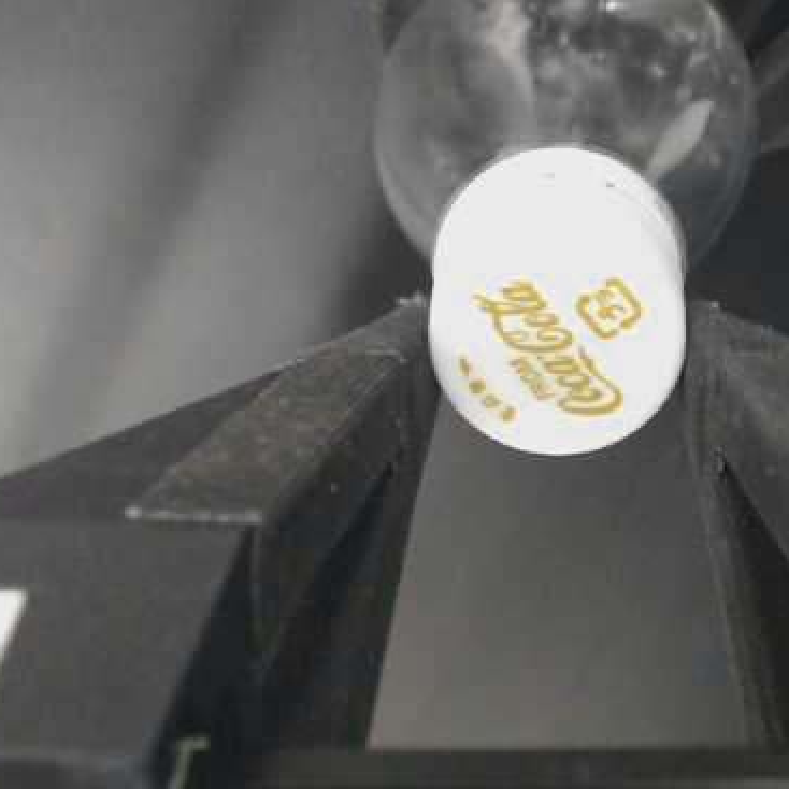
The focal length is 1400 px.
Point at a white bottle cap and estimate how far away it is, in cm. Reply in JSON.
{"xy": [557, 261], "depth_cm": 15.2}
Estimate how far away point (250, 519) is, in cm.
9.2
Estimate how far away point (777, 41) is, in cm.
26.6
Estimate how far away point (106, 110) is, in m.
0.353
